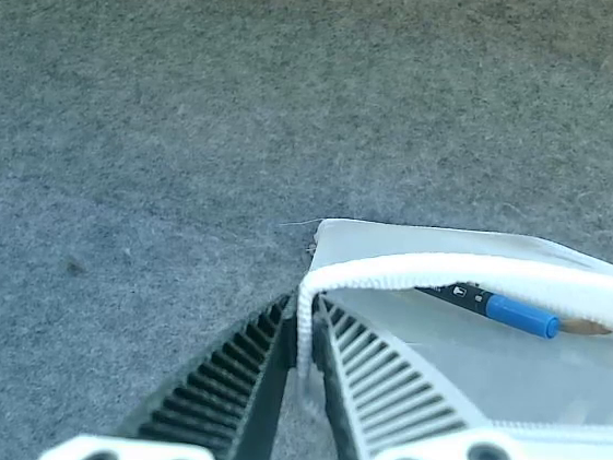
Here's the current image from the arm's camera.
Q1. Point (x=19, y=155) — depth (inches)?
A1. 11.8 in

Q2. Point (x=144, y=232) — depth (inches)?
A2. 11.3 in

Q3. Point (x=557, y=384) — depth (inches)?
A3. 9.7 in

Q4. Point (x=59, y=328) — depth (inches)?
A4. 10.7 in

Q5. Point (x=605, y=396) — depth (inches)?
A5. 9.6 in

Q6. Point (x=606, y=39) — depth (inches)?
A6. 12.5 in

